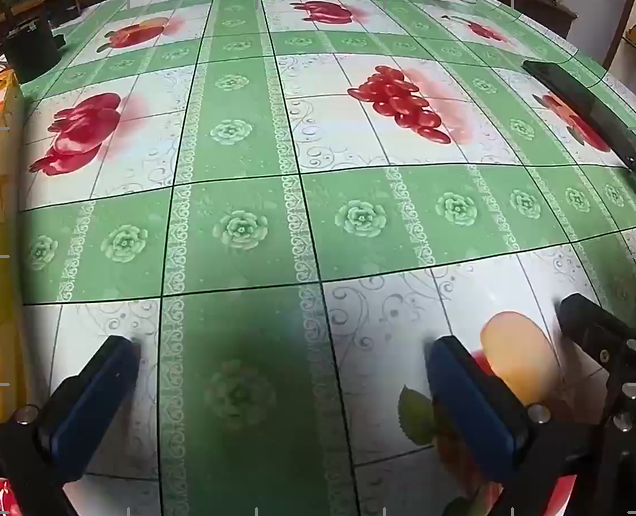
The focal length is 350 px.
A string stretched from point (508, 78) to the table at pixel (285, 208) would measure 26.8 cm.
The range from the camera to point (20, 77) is 21.8 cm.
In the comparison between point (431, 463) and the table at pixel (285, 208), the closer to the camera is point (431, 463).
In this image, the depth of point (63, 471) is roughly 5.0 cm.
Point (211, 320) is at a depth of 12.0 cm.
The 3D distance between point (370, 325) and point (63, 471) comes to 10.7 cm.
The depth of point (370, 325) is 12.4 cm.
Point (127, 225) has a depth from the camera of 13.9 cm.
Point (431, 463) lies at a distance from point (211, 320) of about 9.2 cm.
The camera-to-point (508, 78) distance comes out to 26.1 cm.
